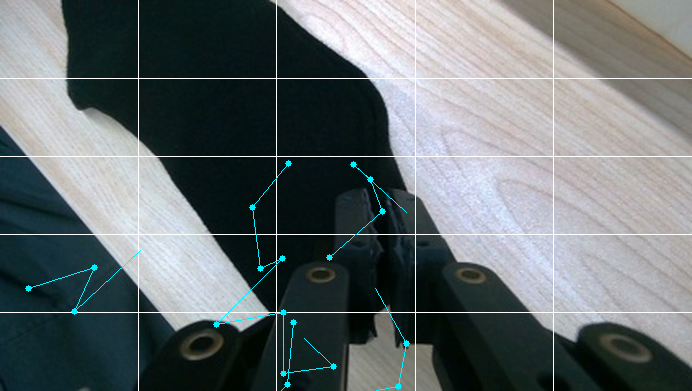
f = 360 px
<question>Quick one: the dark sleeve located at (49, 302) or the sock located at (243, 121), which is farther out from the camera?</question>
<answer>the dark sleeve</answer>
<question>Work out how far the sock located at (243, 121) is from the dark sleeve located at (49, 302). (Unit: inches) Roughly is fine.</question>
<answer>6 inches</answer>
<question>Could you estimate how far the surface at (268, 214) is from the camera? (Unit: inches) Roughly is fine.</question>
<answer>5 inches</answer>
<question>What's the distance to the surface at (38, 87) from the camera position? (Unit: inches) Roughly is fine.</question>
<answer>7 inches</answer>
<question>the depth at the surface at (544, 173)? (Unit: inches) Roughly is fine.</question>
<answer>5 inches</answer>
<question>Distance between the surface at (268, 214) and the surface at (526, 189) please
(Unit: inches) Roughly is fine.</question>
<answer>4 inches</answer>
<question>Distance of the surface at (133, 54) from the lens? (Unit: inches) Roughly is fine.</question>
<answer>6 inches</answer>
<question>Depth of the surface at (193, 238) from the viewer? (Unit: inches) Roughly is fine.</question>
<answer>6 inches</answer>
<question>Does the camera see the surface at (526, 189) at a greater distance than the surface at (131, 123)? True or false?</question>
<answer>false</answer>
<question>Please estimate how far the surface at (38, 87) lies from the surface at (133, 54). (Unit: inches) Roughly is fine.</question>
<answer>2 inches</answer>
